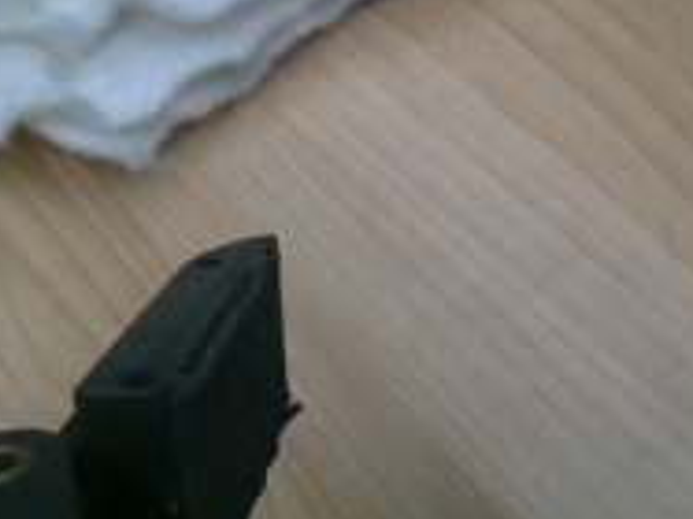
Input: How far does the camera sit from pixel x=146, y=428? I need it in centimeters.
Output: 6.9 cm
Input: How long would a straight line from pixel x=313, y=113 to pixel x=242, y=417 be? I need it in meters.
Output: 0.103 m
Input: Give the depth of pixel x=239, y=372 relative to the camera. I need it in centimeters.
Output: 8.4 cm
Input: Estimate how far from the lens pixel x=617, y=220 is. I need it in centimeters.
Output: 16.7 cm
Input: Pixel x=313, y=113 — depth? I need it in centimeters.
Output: 17.6 cm
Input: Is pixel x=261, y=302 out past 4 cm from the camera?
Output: yes
